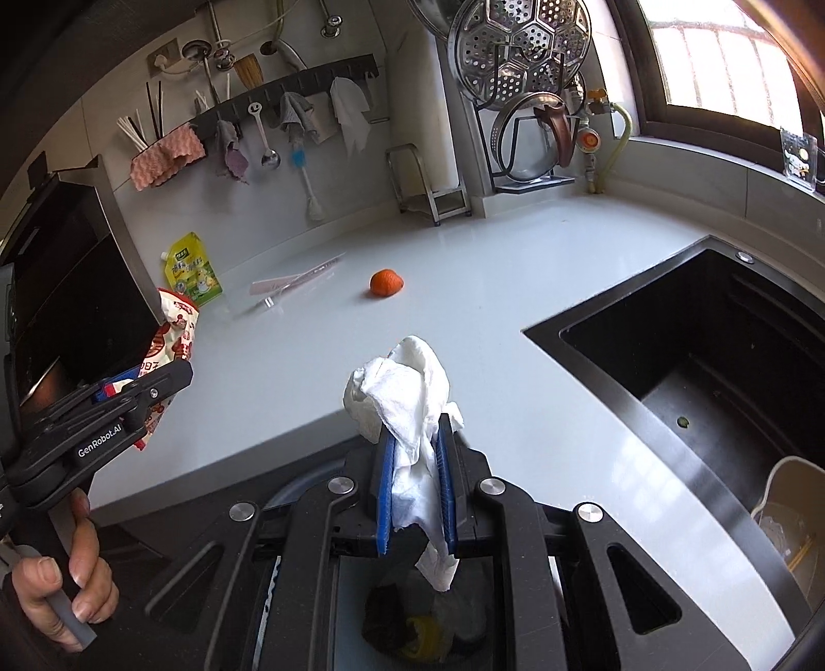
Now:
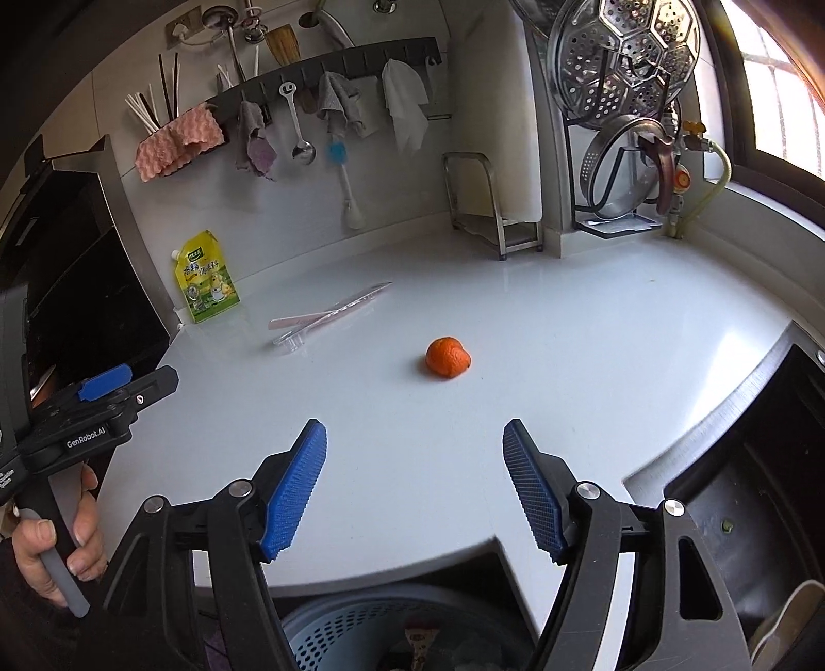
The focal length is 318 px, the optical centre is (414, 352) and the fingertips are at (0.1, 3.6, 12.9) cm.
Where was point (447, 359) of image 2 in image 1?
[384, 281]
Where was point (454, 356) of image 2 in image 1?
[389, 279]
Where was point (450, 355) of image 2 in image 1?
[386, 279]
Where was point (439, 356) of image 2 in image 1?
[378, 281]
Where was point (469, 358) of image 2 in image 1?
[402, 280]
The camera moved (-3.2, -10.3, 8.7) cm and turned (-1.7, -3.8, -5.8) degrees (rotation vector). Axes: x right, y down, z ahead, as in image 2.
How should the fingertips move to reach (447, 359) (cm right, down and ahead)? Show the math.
In image 1: (384, 281)
Lens distortion: small
With the camera's turn undone = (384, 281) rotated by (1.7, 3.8, 5.8) degrees = (413, 270)
Disparity in y = 270 - 359 = -89 px
Pixels from centre = 270 - 352 = -82 px
Depth = (focal length × move down - pixels from centre × move ahead) / disparity = (318 × (-10.3) - (-82) × 8.7) / (-89) = (-3275.4 - (-713.4)) / (-89) = -2562 / (-89) = 28.8 cm
Right of the camera = (x - centre x) × depth / focal length = (447 - 414) × 28.8 / 318 = 3.0 cm
Down from the camera = (y - centre y) × depth / focal length = (359 - 352) × 28.8 / 318 = 0.6 cm
Offset = (right, down, depth) - fingertips = (3.0, 0.6, 28.8) - (0.1, 3.6, 12.9) = (2.9, -3.0, 15.9) cm
Between the fingers? no
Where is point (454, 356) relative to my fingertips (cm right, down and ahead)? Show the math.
In image 1: (389, 279)
Lens distortion: small
With the camera's turn undone = (389, 279) rotated by (1.7, 3.8, 5.8) degrees = (418, 268)
Disparity in y = 268 - 356 = -88 px
Pixels from centre = 268 - 352 = -84 px
Depth = (focal length × move down - pixels from centre × move ahead) / disparity = (318 × (-10.3) - (-84) × 8.7) / (-88) = (-3275.4 - (-730.8)) / (-88) = -2544.6 / (-88) = 28.9 cm
Right of the camera = (x - centre x) × depth / focal length = (454 - 414) × 28.9 / 318 = 3.6 cm
Down from the camera = (y - centre y) × depth / focal length = (356 - 352) × 28.9 / 318 = 0.4 cm
Offset = (right, down, depth) - fingertips = (3.6, 0.4, 28.9) - (0.1, 3.6, 12.9) = (3.5, -3.2, 16.0) cm
Between the fingers? no
